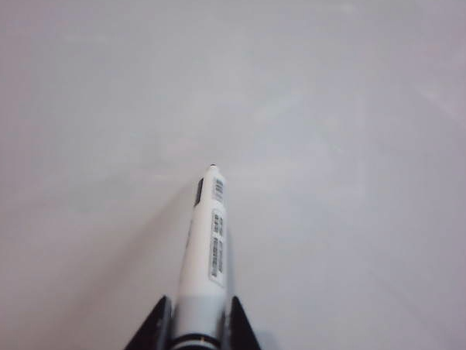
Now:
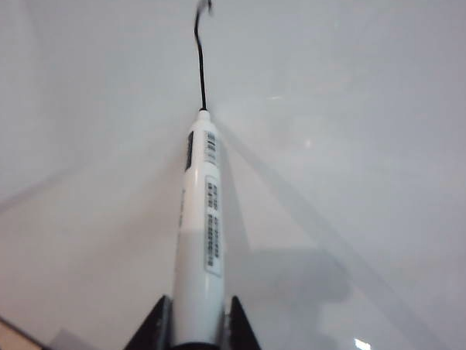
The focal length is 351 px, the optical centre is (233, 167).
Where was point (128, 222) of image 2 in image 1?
out of view
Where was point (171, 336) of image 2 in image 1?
on the gripper
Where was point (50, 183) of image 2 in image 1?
out of view
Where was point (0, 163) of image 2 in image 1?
out of view
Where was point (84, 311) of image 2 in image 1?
out of view
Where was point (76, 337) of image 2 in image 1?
out of view
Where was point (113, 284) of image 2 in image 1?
out of view
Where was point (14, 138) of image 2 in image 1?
out of view
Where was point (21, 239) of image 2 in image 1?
out of view
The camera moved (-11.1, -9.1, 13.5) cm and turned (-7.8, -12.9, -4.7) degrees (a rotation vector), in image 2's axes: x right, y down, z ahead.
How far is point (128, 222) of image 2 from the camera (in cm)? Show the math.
Match in image 1: out of view, so can't triangulate
Estimated depth ≈ 29.8 cm
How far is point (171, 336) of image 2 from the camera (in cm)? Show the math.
Match in image 1: it moves with the camera, so can't triangulate
Estimated depth ≈ 8.6 cm
